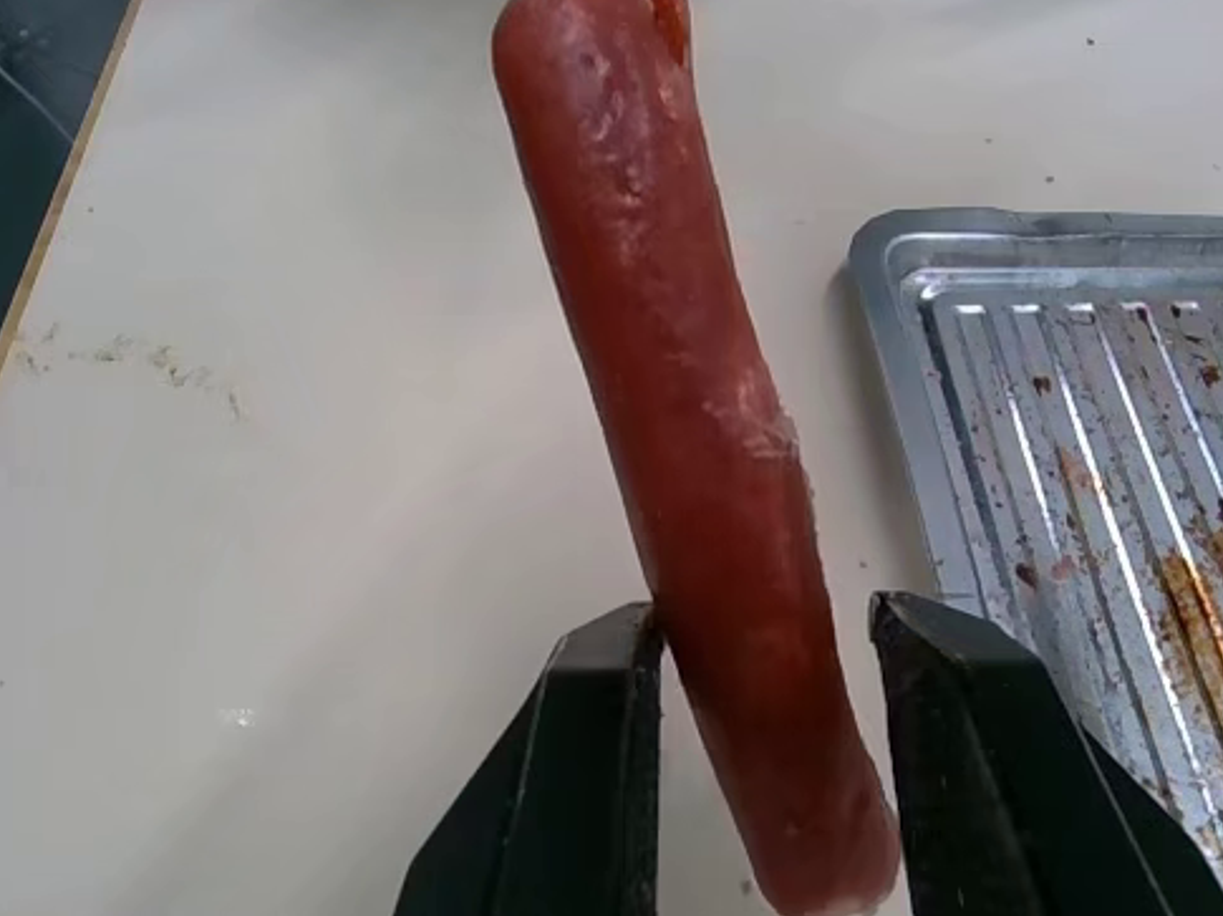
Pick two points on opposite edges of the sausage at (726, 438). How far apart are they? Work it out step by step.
Real span ≈ 1.6 cm
Edges: (613, 467), (791, 422)
Span in pixels = sqrt((791 - 613)^2 + (467 - 422)^2) = 184 px
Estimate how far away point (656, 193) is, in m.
0.080
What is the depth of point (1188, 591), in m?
0.179
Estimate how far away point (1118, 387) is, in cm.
20.2
